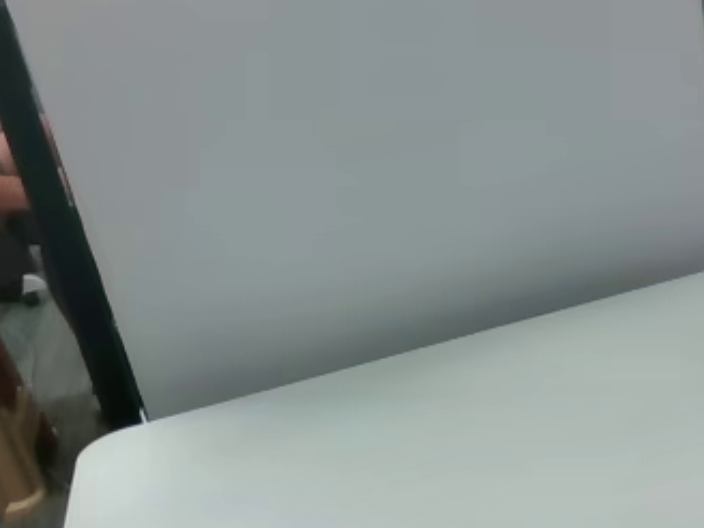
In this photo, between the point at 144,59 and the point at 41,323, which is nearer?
the point at 144,59

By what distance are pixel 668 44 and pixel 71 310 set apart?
66.9 centimetres

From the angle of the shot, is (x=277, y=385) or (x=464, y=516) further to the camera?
(x=277, y=385)

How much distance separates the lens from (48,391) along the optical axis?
2.94 m

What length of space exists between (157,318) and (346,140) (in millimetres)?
167

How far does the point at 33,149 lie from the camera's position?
3.860ft

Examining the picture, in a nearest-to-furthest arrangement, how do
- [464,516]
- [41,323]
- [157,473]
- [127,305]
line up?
[464,516] → [157,473] → [127,305] → [41,323]

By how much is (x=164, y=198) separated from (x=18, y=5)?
0.449ft

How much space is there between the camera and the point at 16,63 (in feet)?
3.78

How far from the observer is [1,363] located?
2591mm

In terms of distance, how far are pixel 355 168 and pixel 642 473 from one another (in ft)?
0.93

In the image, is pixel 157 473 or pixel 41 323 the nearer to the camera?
pixel 157 473

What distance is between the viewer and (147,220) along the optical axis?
806 mm

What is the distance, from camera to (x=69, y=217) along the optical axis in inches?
47.15

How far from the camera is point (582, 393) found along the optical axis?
688 mm

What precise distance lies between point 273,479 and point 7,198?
67.02 inches

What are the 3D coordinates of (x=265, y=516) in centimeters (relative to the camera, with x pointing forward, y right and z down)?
(64.9, -4.4, 12.7)

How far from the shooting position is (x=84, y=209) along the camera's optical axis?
0.80m

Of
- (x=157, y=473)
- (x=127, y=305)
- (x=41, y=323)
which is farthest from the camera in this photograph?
(x=41, y=323)

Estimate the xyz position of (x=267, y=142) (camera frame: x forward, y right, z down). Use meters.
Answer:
(0.789, -0.051, -0.072)

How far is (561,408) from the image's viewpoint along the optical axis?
2.223 ft

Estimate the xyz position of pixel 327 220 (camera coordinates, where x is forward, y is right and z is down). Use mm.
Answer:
(806, -15, -27)

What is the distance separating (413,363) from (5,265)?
1858mm
